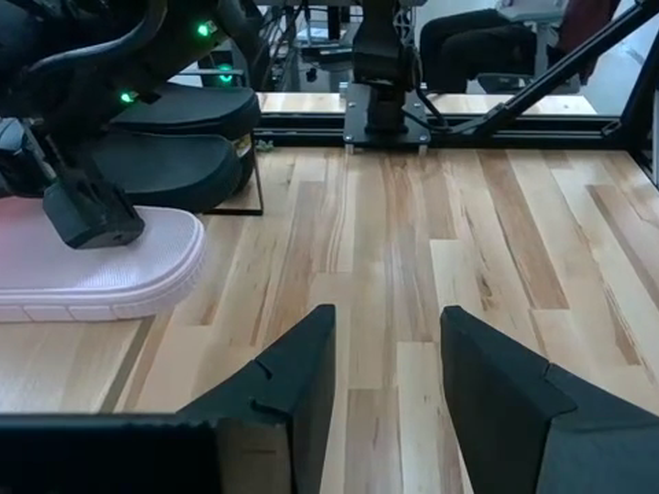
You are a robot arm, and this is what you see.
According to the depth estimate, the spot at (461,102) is 31.0 inches from the camera.
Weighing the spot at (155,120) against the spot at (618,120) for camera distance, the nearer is the spot at (155,120).
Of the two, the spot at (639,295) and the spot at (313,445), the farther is the spot at (639,295).
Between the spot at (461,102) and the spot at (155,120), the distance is 23.0 inches.
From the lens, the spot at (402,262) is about 19.5 inches away.
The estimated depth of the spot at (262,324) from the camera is 17.4 inches.
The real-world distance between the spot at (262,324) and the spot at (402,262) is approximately 6.6 inches.
